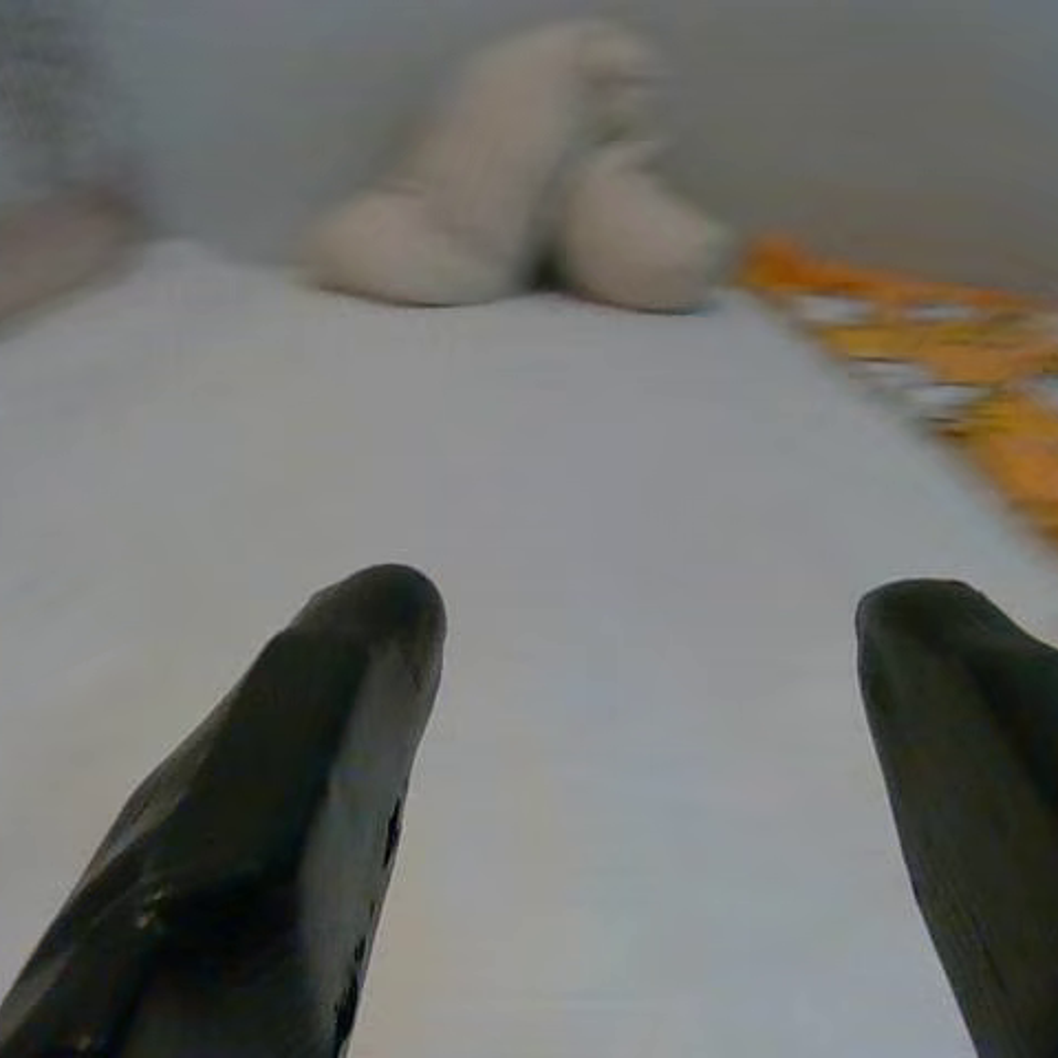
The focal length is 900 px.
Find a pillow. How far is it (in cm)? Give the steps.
Pixel: (638, 247)
Opposite edges: (576, 174), (692, 309)
Size in pixels = sqrt((692 - 576)**2 + (309 - 174)**2) = 178 px
Physical size ~ 19.9 cm
Depth = focal length * physical size / size in pixels = 900 * 19.9 / 178 = 100.6 cm
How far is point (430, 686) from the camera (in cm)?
10.9
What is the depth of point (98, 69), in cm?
102.1
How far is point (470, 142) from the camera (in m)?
0.965
